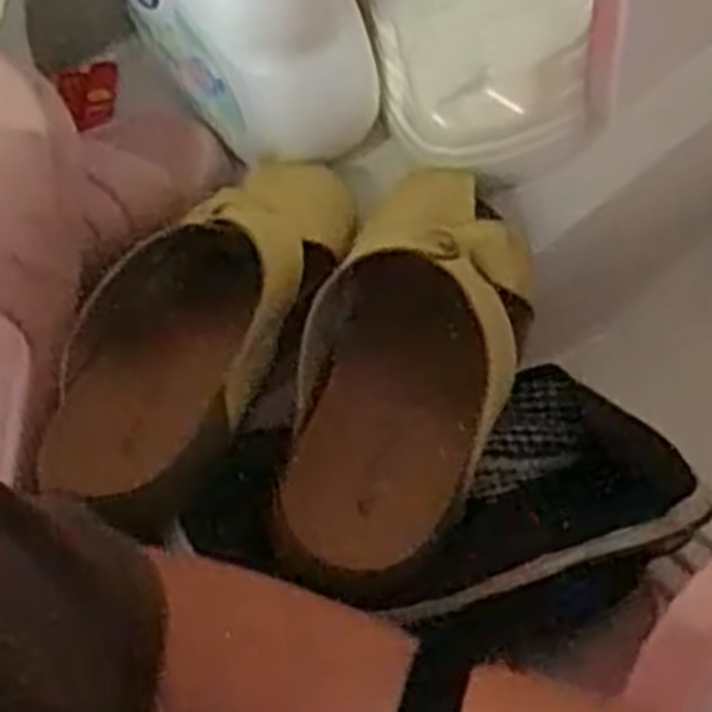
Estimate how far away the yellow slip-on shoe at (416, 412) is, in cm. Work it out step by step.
Opposite edges: (471, 173), (316, 587)
True size across the line of sight ≈ 21.2 cm
Size in pixels = √((471 − 316)² + (587 − 173)²) = 442 px
Focal length ≈ 1050 px
Distance from the camera = focal length × true size / size in pixels = 1050 × 21.2 / 442 = 50.4 cm
